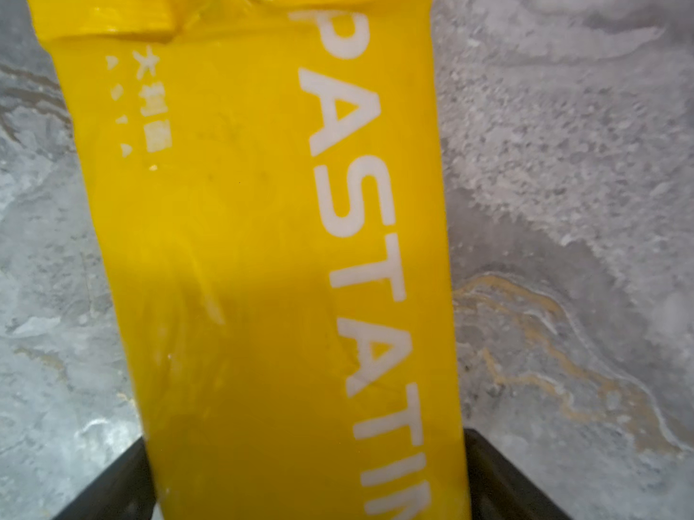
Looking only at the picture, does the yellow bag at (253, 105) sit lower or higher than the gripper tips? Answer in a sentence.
The yellow bag at (253, 105) is higher in the picture.
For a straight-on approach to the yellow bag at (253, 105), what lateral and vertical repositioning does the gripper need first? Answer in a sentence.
The gripper is lined up with the yellow bag at (253, 105) once it moves 0.9 centimeters to the left and 8.6 centimeters up.
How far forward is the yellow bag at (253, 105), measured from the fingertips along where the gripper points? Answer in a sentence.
The remaining forward travel before the fingers are even with the yellow bag at (253, 105) is 1.0 centimeters.
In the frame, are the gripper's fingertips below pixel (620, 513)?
No.
